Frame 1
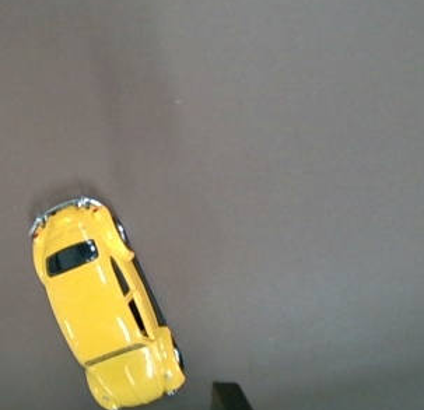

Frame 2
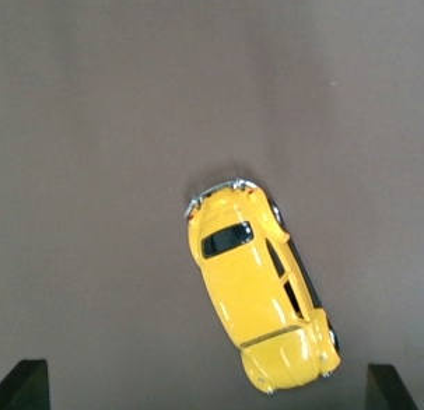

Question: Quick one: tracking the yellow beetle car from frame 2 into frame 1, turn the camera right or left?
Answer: left

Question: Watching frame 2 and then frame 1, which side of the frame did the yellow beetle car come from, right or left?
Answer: right

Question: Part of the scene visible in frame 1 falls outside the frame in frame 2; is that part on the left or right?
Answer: right

